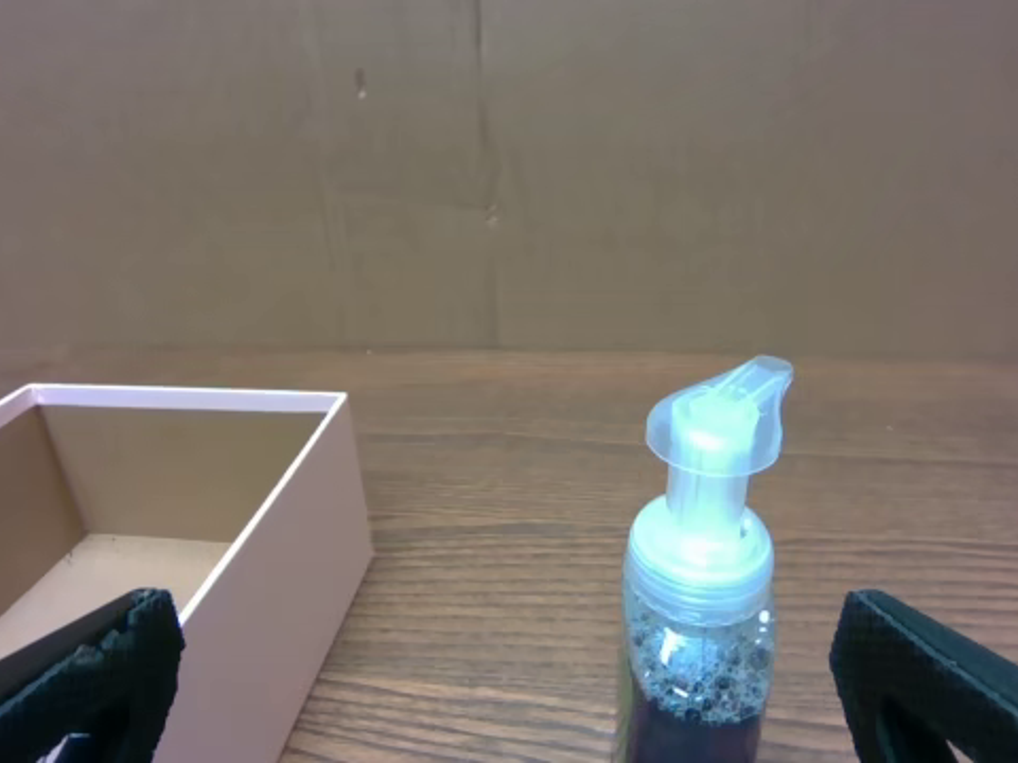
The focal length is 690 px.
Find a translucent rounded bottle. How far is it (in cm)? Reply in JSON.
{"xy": [698, 649], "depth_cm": 18.6}
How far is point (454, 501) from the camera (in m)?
0.44
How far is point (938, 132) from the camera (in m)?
0.52
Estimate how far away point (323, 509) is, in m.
0.32
